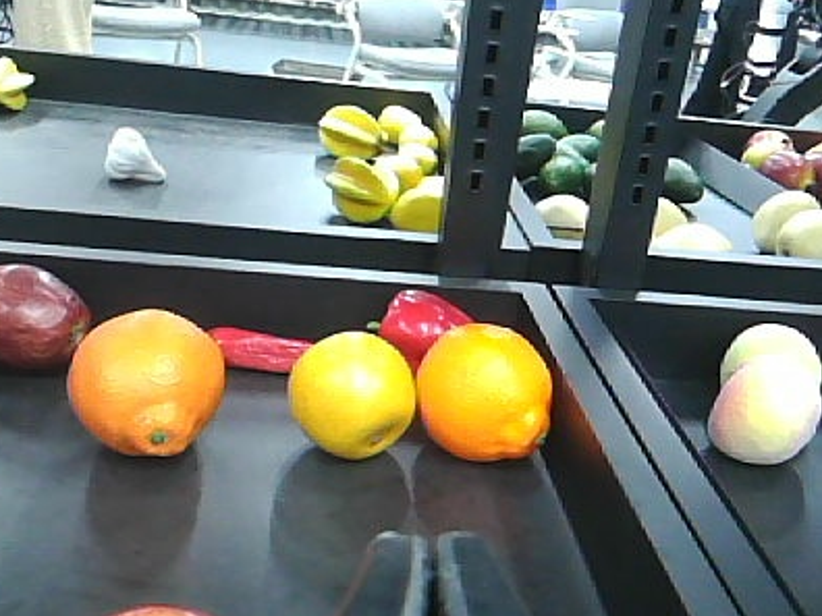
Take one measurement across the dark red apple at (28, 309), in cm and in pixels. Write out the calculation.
Physical size ≈ 7.5 cm
Endpoints: (28, 264), (28, 368)
Size in the image = 368 − 264 = 104 px
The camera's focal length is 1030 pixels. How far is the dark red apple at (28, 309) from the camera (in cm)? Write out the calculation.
Depth = focal length × physical size ÷ size in the image = 1030 × 7.5 ÷ 104 = 74.3 cm
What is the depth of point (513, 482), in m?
0.690
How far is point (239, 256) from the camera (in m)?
0.906
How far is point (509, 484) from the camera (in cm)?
68.7
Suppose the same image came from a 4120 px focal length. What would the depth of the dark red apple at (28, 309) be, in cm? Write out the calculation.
Depth = focal length × physical size ÷ size in the image = 4120 × 7.5 ÷ 104 = 297.1 cm
